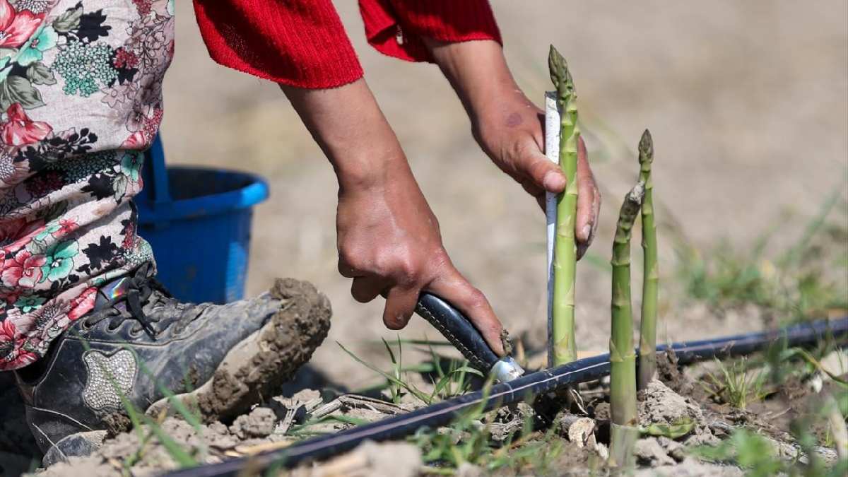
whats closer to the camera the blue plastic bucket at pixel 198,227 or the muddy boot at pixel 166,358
Between the blue plastic bucket at pixel 198,227 and the muddy boot at pixel 166,358, the one closer to the camera is the muddy boot.
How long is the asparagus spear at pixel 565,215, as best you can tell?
The length of the asparagus spear at pixel 565,215 is about 26.3 centimeters.
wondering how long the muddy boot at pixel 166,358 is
Judging from the image, the muddy boot at pixel 166,358 is about 25.7 centimeters long.
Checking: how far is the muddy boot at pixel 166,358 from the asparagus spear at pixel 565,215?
The distance of the muddy boot at pixel 166,358 from the asparagus spear at pixel 565,215 is about 35.7 centimeters.
